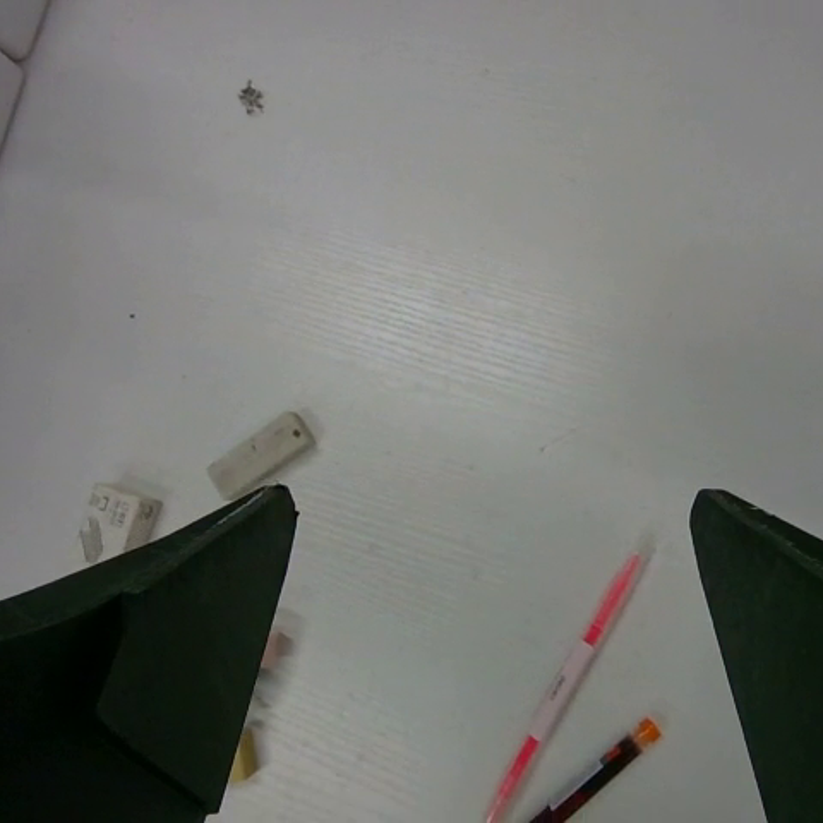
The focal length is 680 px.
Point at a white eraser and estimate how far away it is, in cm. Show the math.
Pixel: (285, 438)
Opposite edges: (217, 485), (304, 425)
Size in pixels = √((304 − 217)² + (485 − 425)²) = 106 px
Physical size ≈ 5.5 cm
Depth = focal length × physical size ÷ size in pixels = 680 × 5.5 ÷ 106 = 35.3 cm
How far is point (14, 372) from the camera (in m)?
0.388
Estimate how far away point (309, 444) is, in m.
0.347
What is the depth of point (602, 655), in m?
0.307
